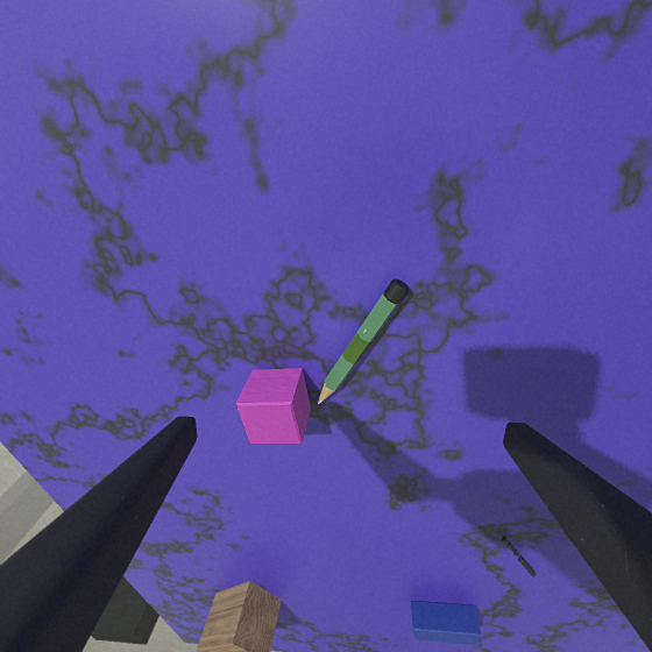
Relative to the gripper's fingertips, the point at (522,635) is positioned one hundred eighty-seven millimetres right, three hundred twenty-eight millimetres down and one hundred thirty-three millimetres forward.
Horizontally, the block seen at (275,406) is offset from the gripper to the left.
The pencil is located seventy-one millimetres from the end effector's fingertips.
On the wrist cam picture, the block seen at (445,622) is away from where the fingers aim, vertically, by two hundred eighty-six millimetres down.
Measured sideways from the fingers, the position of the block seen at (241,621) is ninety millimetres left.
